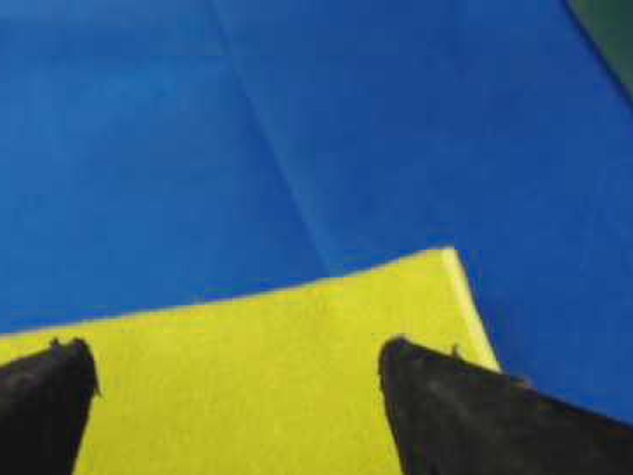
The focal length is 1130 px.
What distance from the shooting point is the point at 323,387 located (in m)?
0.40

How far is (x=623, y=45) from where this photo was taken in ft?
1.88

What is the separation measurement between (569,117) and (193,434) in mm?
247

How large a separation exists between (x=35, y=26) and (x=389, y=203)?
0.20m

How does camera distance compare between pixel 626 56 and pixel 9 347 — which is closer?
pixel 9 347

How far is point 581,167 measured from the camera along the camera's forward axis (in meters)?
0.51

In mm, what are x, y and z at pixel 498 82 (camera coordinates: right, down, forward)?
(85, -72, 542)

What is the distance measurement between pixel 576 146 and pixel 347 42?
12.0cm

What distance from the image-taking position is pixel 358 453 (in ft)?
1.26

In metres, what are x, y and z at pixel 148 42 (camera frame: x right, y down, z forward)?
(-0.080, -0.093, 0.540)

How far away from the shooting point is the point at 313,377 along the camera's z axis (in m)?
0.41

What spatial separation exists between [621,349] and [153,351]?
0.18 meters

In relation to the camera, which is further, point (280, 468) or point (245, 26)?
point (245, 26)

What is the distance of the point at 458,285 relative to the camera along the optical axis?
43.8 centimetres

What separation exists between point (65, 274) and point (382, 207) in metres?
0.14

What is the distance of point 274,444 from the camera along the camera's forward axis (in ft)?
1.26

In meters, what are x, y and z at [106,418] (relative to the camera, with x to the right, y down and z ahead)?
(-0.073, 0.063, 0.384)

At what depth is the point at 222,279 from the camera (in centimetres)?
44.1

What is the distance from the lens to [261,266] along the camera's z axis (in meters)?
0.45
